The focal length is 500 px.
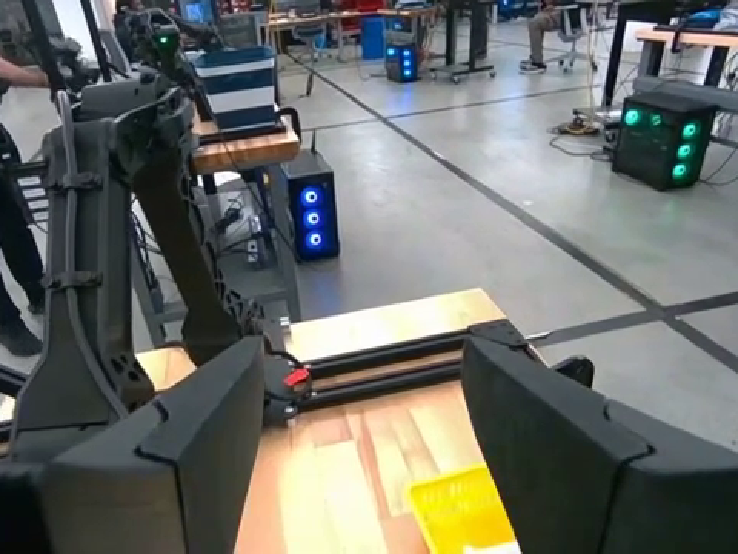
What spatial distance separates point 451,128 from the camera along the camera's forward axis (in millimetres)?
4581

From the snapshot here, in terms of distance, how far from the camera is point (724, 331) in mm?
1998

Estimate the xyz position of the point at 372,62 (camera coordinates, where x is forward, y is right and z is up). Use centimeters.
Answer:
(657.7, 3.6, 283.2)

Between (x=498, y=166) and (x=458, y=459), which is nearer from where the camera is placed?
(x=458, y=459)

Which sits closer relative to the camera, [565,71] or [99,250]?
[99,250]

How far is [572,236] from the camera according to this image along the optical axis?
2714 mm

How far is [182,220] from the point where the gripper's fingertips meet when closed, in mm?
386

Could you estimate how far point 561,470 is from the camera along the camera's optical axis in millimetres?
73

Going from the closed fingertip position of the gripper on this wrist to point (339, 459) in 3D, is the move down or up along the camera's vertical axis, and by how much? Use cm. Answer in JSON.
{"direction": "down", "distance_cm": 18.8}

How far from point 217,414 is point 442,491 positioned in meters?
0.450

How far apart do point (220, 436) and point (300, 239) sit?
8.179ft

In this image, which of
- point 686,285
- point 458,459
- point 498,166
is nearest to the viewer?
point 458,459

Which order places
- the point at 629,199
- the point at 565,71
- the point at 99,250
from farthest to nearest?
the point at 565,71, the point at 629,199, the point at 99,250

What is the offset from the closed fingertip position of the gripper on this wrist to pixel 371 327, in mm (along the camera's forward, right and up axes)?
(649, 1, -57)

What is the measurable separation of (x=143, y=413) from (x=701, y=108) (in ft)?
11.622

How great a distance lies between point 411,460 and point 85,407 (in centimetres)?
37.2

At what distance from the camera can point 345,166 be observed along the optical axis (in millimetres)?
3902

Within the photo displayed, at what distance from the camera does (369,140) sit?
14.468 feet

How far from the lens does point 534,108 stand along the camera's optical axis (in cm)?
490.1

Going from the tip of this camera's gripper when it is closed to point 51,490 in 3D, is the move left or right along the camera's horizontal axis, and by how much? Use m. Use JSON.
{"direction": "left", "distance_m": 0.024}

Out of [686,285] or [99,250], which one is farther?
[686,285]

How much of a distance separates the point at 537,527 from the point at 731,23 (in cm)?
369.1

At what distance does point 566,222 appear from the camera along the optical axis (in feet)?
9.378

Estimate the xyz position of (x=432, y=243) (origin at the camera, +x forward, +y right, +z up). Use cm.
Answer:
(270.6, 33.2, 17.7)

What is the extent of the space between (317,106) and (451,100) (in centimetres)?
140.6

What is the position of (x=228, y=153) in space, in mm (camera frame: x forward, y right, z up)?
(1713, -498, 436)

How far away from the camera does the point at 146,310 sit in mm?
1855
